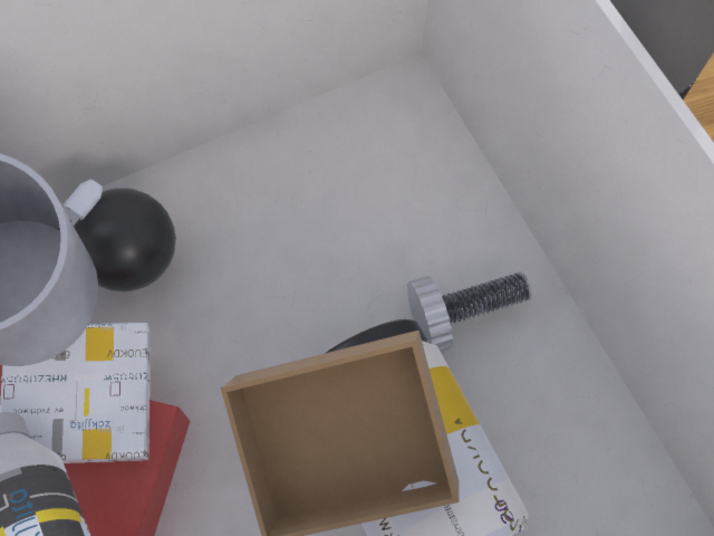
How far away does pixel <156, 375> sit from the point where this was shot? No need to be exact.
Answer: It's about 57 centimetres away.
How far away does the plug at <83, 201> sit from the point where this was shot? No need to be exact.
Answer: It's about 53 centimetres away.
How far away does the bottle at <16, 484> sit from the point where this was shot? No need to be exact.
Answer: It's about 41 centimetres away.
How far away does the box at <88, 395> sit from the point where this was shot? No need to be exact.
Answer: It's about 48 centimetres away.
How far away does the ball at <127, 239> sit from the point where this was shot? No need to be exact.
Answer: It's about 53 centimetres away.
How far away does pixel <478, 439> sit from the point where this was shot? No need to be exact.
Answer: It's about 48 centimetres away.
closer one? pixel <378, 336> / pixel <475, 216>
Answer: Pixel <378, 336>, I think.
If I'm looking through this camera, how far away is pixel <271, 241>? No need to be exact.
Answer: 60 centimetres, roughly.
